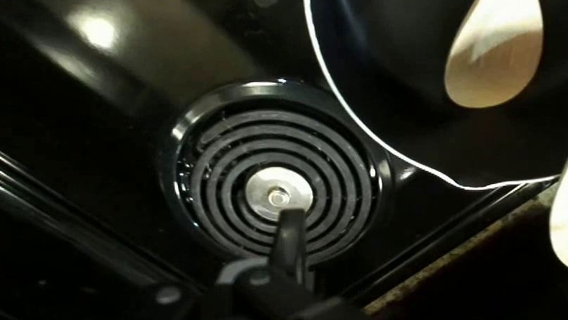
**How much distance lies between the coil burner at column 278, row 183 and the pale wooden spoon at column 496, row 58, point to point? Use millimetres. Just the number.**
185

**How much distance lies between the surface at column 38, row 161 and the pot at column 384, row 58, point to point? Use millimetres. Just the number.**
281

**How much distance lies between the surface at column 105, row 130 and the surface at column 129, row 122, point to point? Use millimetres. Just the number.**
21

**How much distance lies between the surface at column 479, row 196 and the surface at column 163, row 109, point to point? Use millimetres. Just the number.**
250

